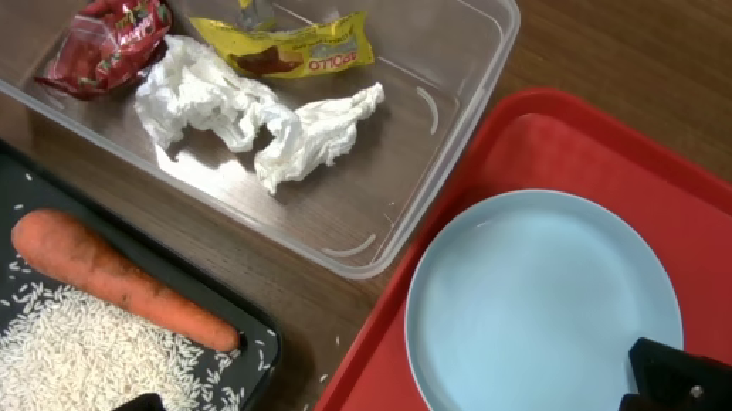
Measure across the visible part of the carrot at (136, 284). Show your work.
Actual size: about 14.8 cm
Edge pixels: (15, 224), (237, 335)
Size in pixels = sqrt((237 - 15)^2 + (335 - 224)^2) = 248 px
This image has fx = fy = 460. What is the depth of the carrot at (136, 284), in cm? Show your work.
Depth = focal length * actual size / size in pixels = 460 * 14.8 / 248 = 27.5 cm
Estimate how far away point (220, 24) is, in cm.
29.0
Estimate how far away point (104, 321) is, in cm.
29.8
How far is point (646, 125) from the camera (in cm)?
35.9
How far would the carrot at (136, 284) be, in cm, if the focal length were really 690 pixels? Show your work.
Depth = focal length * actual size / size in pixels = 690 * 14.8 / 248 = 41.2 cm
